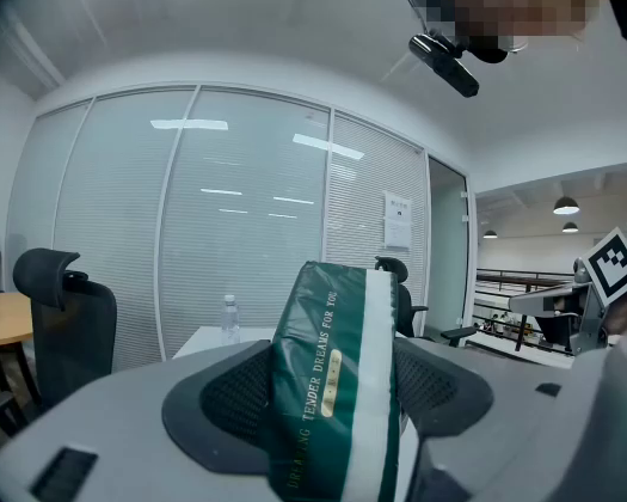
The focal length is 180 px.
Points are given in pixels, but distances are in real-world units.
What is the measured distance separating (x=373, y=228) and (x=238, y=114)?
1.38 meters

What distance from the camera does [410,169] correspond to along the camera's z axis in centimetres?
155.2

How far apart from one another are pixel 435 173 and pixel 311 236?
1714 mm

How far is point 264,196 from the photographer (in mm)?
1172

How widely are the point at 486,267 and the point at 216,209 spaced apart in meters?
6.29

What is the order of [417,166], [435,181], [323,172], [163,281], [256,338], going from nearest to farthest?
[256,338], [163,281], [323,172], [417,166], [435,181]

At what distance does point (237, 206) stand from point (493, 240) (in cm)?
607.6

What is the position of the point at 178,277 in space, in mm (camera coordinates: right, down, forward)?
(-859, 165, 1007)

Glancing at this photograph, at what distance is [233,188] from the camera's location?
1117 mm

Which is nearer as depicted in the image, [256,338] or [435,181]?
[256,338]

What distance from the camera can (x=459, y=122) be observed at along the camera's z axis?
6.233 ft

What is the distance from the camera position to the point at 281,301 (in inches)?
46.45

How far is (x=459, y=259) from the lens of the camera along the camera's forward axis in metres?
1.86

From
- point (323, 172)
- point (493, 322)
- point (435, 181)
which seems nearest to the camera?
point (323, 172)

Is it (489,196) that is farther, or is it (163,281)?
(489,196)

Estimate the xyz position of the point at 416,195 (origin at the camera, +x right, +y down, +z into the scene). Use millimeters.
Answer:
(996, -554, 1557)

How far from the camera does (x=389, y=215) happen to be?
144.7cm

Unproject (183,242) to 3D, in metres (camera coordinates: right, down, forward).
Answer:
(-0.825, -0.059, 1.023)

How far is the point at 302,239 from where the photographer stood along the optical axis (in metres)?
1.24

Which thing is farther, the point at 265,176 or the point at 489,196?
the point at 489,196

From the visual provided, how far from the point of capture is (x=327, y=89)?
1338 millimetres

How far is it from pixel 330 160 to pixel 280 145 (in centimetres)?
39.2

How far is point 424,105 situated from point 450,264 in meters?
2.08
